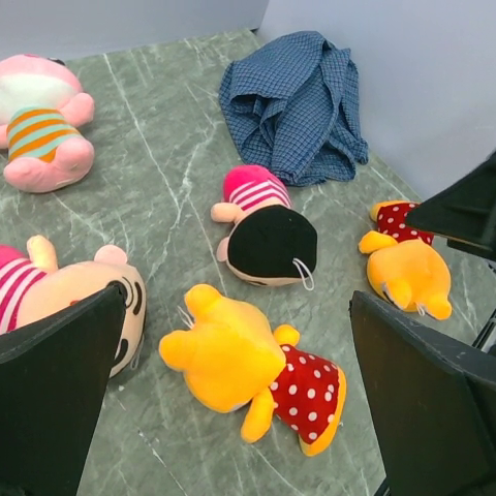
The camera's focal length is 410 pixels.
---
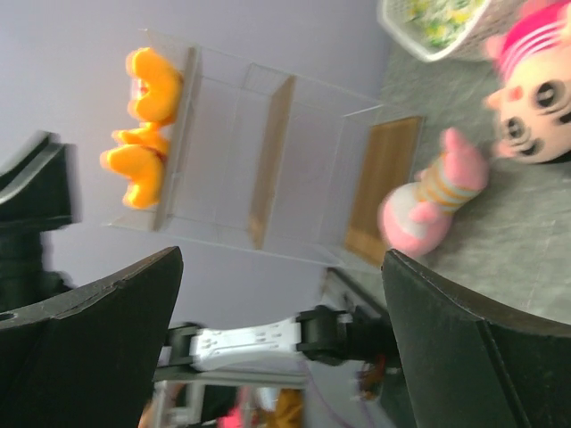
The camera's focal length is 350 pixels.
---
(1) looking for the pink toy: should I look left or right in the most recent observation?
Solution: right
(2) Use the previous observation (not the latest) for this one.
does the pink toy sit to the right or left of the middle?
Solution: left
